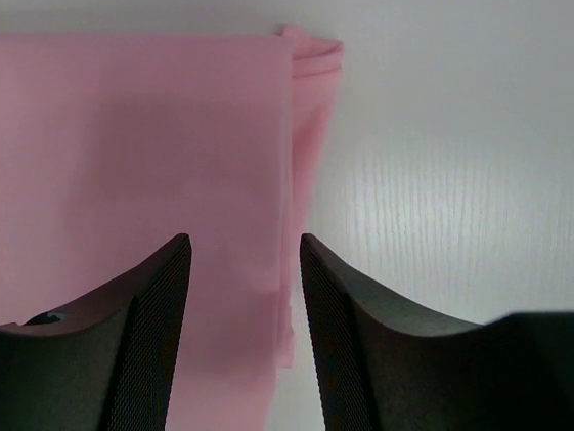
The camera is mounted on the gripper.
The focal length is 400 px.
required lateral move for the pink cloth located at [75, 149]: left
fingertip plane to the pink cloth located at [75, 149]: 2.1 in
